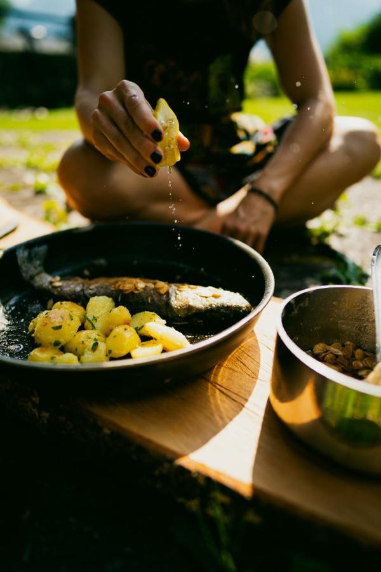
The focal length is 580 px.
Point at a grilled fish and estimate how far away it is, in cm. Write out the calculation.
Location: (138, 293)
Edge pixels: (20, 269), (247, 313)
Size in pixels = sqrt((247 - 20)^2 + (313 - 269)^2) = 231 px
Real size: about 25.6 cm
Depth = focal length * real size / size in pixels = 580 * 25.6 / 231 = 64.3 cm
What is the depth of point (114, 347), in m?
0.562
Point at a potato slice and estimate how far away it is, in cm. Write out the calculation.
Location: (56, 328)
Edge pixels: (34, 339), (77, 317)
Size in pixels = sqrt((77 - 34)^2 + (339 - 317)^2) = 48 px
Real size: about 4.7 cm
Depth = focal length * real size / size in pixels = 580 * 4.7 / 48 = 56.8 cm
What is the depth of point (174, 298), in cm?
63.2
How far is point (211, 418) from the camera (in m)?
0.537
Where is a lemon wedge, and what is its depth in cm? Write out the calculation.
Location: (168, 133)
Edge pixels: (161, 97), (171, 166)
Size in pixels = sqrt((171 - 161)^2 + (166 - 97)^2) = 70 px
Real size: about 6.7 cm
Depth = focal length * real size / size in pixels = 580 * 6.7 / 70 = 55.5 cm
